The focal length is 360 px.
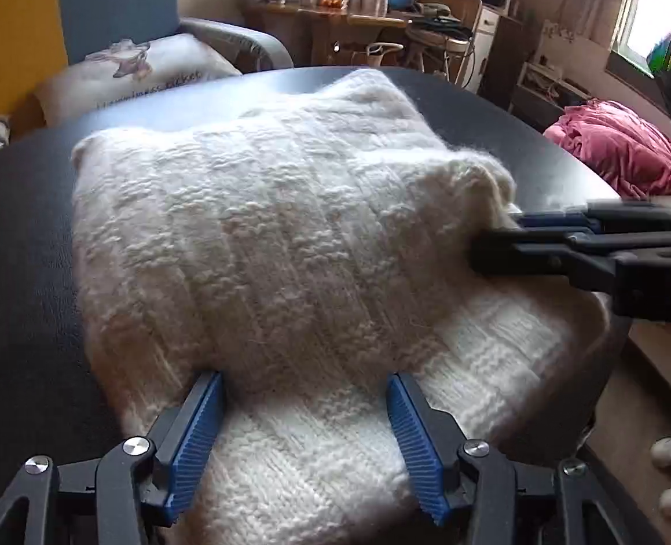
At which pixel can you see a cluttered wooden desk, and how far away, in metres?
[325, 24], 0.985 metres

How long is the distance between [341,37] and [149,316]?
1319mm

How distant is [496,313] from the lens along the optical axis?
0.463 ft

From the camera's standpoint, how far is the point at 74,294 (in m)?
0.170

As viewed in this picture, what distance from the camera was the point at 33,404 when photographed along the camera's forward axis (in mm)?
122

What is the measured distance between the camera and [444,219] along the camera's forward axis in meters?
0.142

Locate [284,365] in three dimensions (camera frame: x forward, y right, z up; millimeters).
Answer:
(113, -16, -31)

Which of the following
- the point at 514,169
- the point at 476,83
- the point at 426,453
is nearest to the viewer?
the point at 426,453

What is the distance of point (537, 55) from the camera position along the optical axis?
191.7cm

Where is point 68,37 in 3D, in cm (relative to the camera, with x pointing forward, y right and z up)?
(60.6, -70.9, 66.1)

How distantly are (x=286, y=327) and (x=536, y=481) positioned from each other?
0.290 feet

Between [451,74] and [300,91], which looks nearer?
[300,91]

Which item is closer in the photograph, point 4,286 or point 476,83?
point 4,286

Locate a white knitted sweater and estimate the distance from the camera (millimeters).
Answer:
[285,238], 123 millimeters

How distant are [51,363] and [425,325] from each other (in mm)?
184

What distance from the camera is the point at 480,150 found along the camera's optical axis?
378mm

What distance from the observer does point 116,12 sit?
66.9 cm

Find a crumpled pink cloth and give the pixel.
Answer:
(620, 151)

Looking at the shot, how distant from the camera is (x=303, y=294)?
0.119 m

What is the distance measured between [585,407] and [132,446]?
23.2cm
